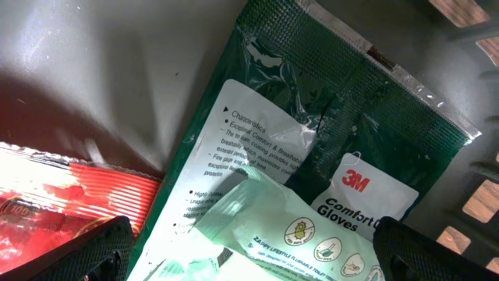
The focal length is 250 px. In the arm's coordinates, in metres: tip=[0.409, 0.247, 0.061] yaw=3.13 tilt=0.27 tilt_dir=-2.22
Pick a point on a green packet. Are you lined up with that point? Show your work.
Green packet: at (262, 225)
Going straight down, the gripper lands at: (248, 230)
Error right in the image ~ 0.004 m
Error up in the image ~ 0.002 m
Image right, in the arm's axes = (cos(yaw), sin(yaw)) = (cos(3.13), sin(3.13)) = (-1.000, 0.012)
Image up, in the arm's axes = (-sin(yaw), cos(yaw)) = (-0.012, -1.000)
Move = error right * image right + error up * image up = 0.004 * (-1.000, 0.012) + 0.002 * (-0.012, -1.000) = (-0.004, -0.002) m
New position = tip + move = (0.409, 0.247) + (-0.004, -0.002) = (0.405, 0.245) m
Distance to move = sqrt((-0.004)**2 + (-0.002)**2) = 0.004 m
Lined up (within 0.02 m)? 0.004 < 0.02, so yes
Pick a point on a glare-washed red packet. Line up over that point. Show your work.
Glare-washed red packet: at (63, 195)
Going straight down, the gripper lands at: (248, 230)
Error right in the image ~ -0.073 m
Error up in the image ~ 0.008 m
Image right, in the arm's axes = (cos(yaw), sin(yaw)) = (cos(3.13), sin(3.13)) = (-1.000, 0.012)
Image up, in the arm's axes = (-sin(yaw), cos(yaw)) = (-0.012, -1.000)
Move = error right * image right + error up * image up = -0.073 * (-1.000, 0.012) + 0.008 * (-0.012, -1.000) = (0.073, -0.009) m
New position = tip + move = (0.409, 0.247) + (0.073, -0.009) = (0.482, 0.238) m
Distance to move = sqrt(0.073**2 + (-0.009)**2) = 0.074 m
Lined up before moving (within 0.02 m)? 0.074 >= 0.02, so no
